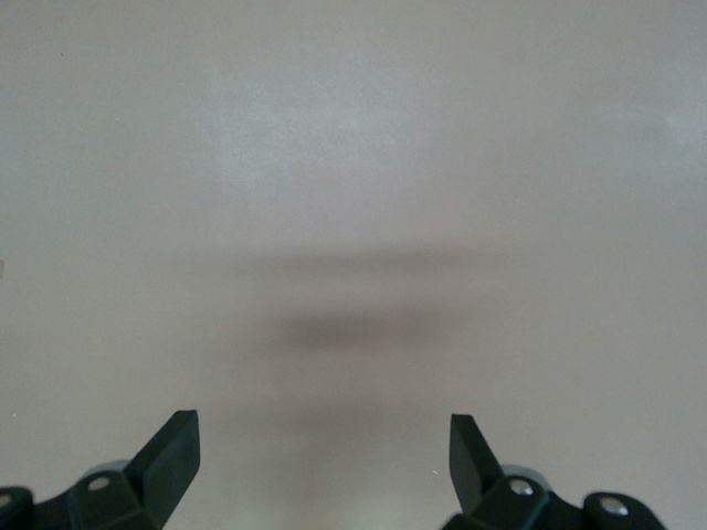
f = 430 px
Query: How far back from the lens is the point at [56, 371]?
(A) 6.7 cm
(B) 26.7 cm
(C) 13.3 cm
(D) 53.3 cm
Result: D
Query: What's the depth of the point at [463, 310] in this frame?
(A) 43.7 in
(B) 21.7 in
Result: B
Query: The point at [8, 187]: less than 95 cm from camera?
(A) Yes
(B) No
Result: A
